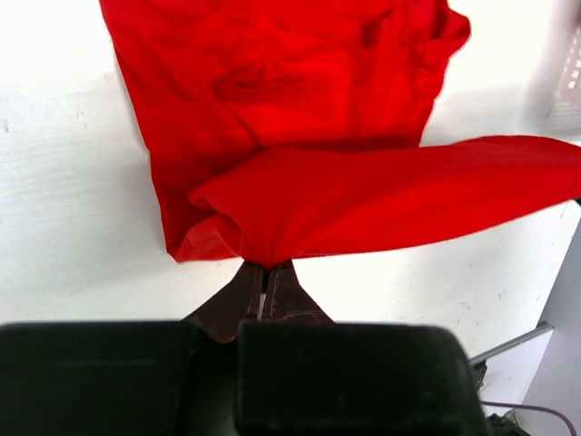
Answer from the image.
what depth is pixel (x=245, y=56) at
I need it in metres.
The depth is 0.250 metres.

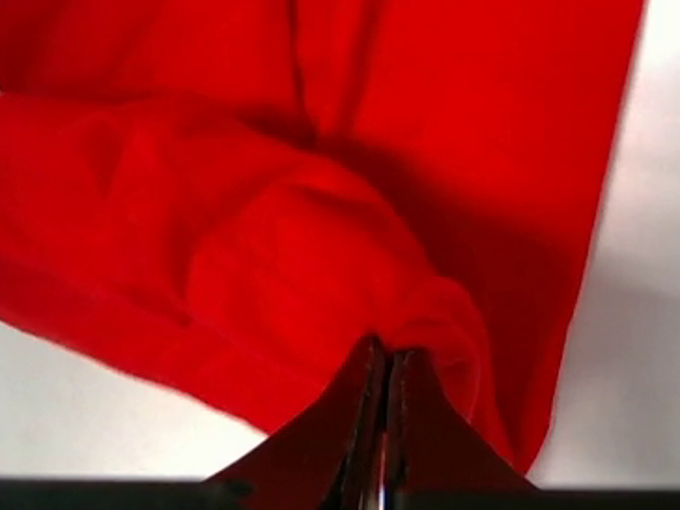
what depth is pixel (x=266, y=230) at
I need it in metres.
The depth is 0.178 metres.

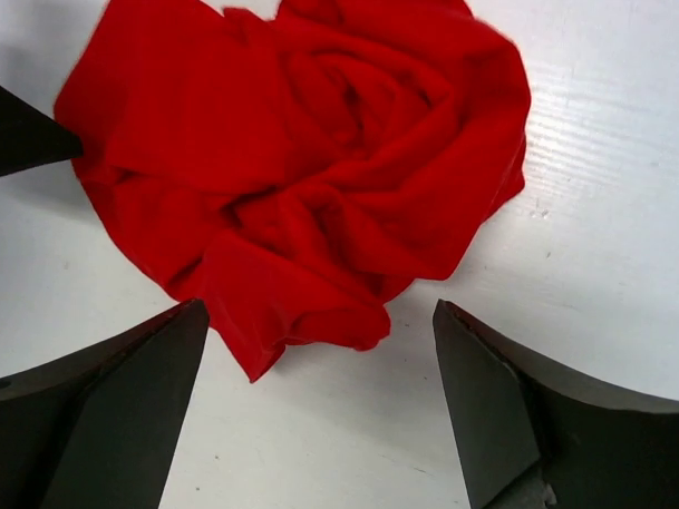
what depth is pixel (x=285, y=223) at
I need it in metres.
The depth is 0.189 metres.

